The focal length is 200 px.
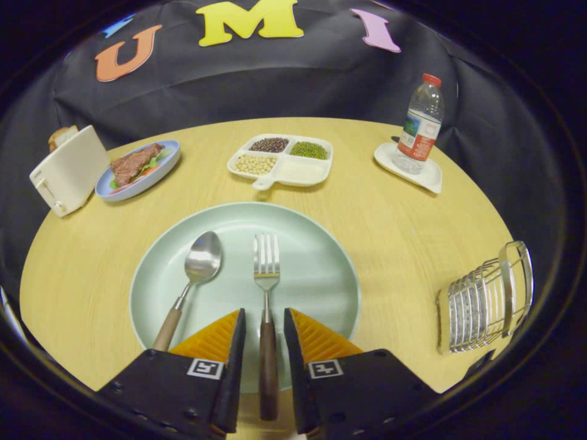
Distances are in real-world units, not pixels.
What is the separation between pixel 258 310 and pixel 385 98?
33.72 inches

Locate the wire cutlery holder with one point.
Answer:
[487, 299]

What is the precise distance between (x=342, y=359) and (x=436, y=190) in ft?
1.067

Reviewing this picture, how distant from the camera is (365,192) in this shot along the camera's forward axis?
0.876 feet

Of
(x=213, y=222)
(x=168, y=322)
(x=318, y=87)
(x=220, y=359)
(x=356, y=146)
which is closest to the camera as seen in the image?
(x=220, y=359)

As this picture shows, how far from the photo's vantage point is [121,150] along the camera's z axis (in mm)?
411

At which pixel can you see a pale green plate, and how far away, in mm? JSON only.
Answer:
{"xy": [315, 288], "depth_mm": 162}

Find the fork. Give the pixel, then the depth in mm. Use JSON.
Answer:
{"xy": [266, 318], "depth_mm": 136}

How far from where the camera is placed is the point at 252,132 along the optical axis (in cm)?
43.1

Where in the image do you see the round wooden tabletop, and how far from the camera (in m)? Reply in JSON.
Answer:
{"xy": [401, 226], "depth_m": 0.223}

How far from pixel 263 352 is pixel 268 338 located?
0.046 ft

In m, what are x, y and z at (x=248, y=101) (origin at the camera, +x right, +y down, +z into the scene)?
(-0.137, -0.462, 0.537)

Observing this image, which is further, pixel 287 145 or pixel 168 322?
pixel 287 145

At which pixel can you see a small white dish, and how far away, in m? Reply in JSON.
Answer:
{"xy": [428, 178], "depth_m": 0.301}

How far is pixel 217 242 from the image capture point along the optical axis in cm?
18.6

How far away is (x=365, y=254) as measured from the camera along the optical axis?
19.4cm

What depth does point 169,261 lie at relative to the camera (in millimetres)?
170

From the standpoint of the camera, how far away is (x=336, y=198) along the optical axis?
0.840 feet

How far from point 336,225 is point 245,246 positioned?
0.342 feet

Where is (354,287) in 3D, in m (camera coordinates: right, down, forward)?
(0.051, 0.061, 0.144)

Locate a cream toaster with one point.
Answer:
[68,170]

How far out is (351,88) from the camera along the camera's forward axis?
0.528m

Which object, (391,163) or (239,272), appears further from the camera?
(391,163)
